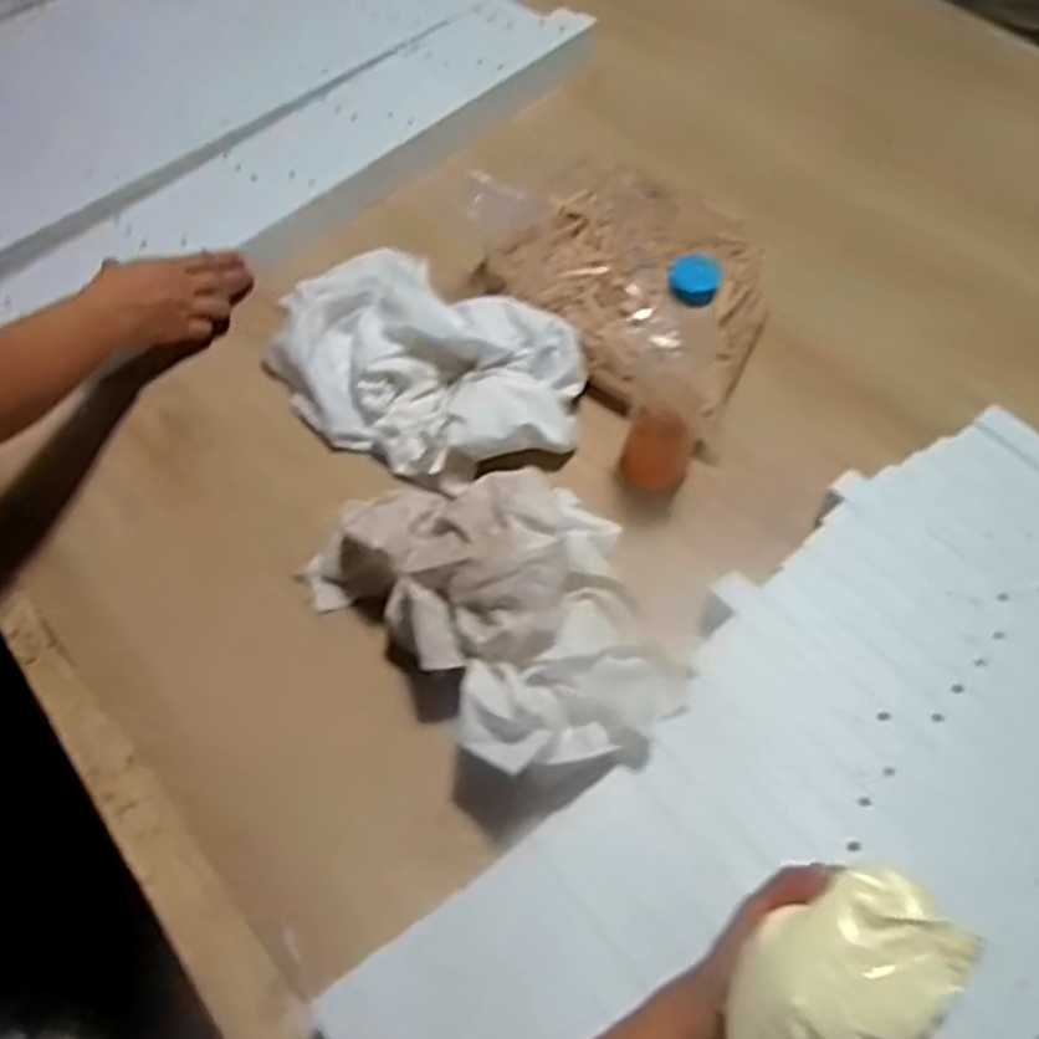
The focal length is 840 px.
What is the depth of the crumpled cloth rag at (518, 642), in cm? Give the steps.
Opposite edges: (368, 499), (641, 763)
Real size ~ 26.9 cm
Size in the image = sqrt((641 - 368)**2 + (763 - 499)**2) = 380 px
Depth = focal length * real size / size in the image = 840 * 26.9 / 380 = 59.5 cm
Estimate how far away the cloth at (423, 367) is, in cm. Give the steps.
Opposite edges: (283, 317), (576, 441)
Real size ~ 27.8 cm
Size in the image = sqrt((576 - 283)**2 + (441 - 317)**2) = 318 px
Depth = focal length * real size / size in the image = 840 * 27.8 / 318 = 73.4 cm
